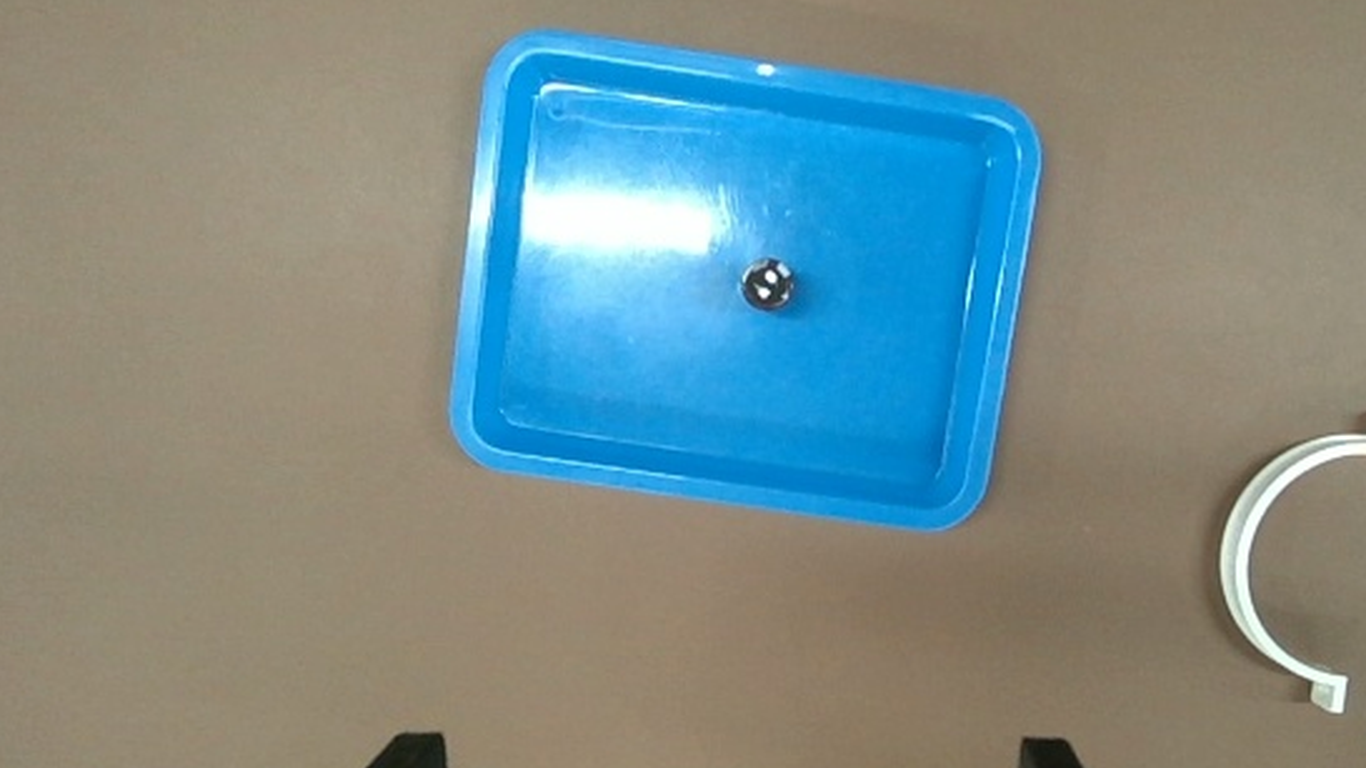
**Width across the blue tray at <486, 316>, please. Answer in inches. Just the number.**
13.3

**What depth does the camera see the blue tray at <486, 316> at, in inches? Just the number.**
23.4

